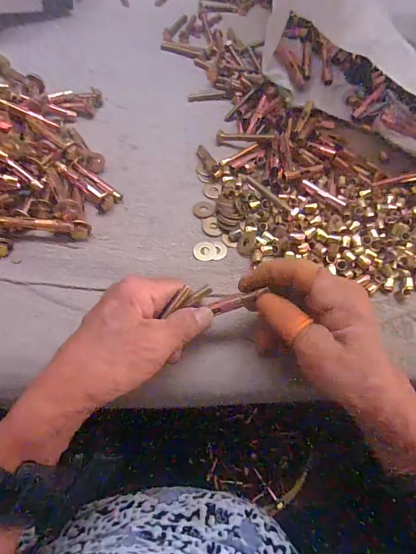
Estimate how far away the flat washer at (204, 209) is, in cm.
33.0
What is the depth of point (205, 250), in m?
0.307
